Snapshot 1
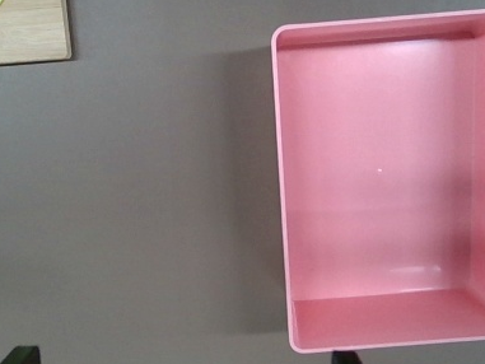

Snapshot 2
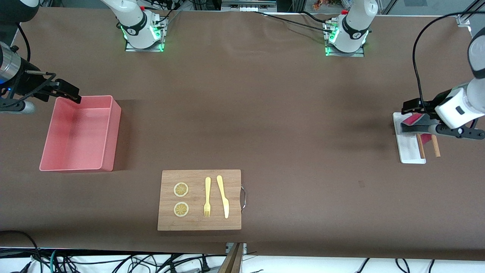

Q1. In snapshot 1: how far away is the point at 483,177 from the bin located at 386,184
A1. 4.1 inches

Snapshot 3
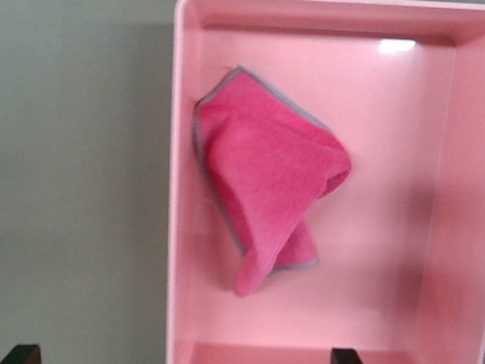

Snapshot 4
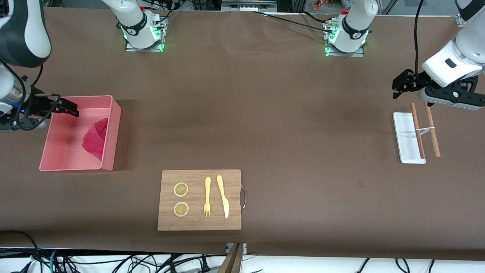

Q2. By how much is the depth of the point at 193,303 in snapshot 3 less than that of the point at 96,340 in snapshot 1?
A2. 5.2 inches

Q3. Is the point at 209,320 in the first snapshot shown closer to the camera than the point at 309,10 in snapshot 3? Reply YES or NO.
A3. NO

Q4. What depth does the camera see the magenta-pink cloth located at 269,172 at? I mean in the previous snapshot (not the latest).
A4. 15.6 inches

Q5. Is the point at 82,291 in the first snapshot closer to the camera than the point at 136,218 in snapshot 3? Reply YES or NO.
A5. NO

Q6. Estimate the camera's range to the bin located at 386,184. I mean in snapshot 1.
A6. 22.4 inches

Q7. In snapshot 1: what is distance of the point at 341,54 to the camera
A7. 21.2 inches

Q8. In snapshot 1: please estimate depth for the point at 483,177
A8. 21.9 inches

